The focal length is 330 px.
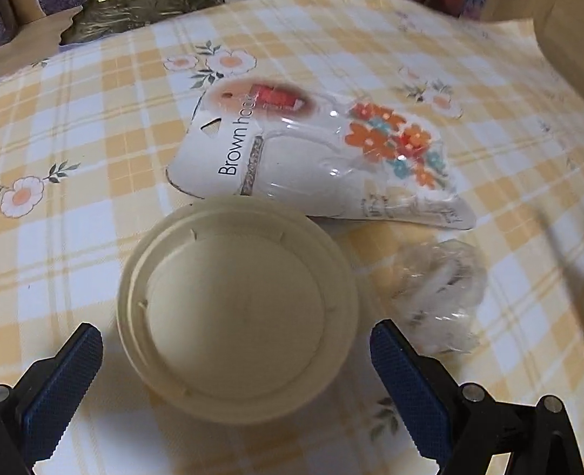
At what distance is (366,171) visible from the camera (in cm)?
17.7

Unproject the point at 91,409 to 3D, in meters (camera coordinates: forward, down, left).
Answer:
(0.100, 0.069, 0.075)

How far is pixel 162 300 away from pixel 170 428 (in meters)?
0.053

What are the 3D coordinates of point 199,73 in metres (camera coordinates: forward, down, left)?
(0.213, -0.119, 0.063)

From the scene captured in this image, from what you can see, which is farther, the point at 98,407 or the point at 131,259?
the point at 131,259

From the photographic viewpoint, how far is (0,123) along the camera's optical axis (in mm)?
165

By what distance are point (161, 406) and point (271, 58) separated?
244 millimetres

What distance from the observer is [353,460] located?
0.356ft

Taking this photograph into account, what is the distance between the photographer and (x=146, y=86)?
19.9 centimetres

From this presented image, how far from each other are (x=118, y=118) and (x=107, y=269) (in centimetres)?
10.6

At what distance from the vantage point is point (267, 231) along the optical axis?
14.7cm

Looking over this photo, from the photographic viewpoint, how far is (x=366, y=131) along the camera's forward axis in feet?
0.645

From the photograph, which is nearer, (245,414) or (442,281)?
(245,414)

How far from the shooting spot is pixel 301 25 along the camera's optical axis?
0.915 ft

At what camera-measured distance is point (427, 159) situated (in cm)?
19.8

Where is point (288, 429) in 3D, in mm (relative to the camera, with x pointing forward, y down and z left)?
(112, 73, -2)

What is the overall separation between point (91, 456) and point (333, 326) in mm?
111

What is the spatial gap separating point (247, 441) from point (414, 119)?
0.218 meters

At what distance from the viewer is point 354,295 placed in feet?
0.438

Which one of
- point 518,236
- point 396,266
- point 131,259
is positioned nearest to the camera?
point 131,259

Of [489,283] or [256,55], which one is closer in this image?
[489,283]

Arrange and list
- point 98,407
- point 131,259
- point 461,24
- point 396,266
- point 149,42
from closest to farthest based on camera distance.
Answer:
1. point 98,407
2. point 131,259
3. point 396,266
4. point 149,42
5. point 461,24

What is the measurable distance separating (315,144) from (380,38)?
0.207 m
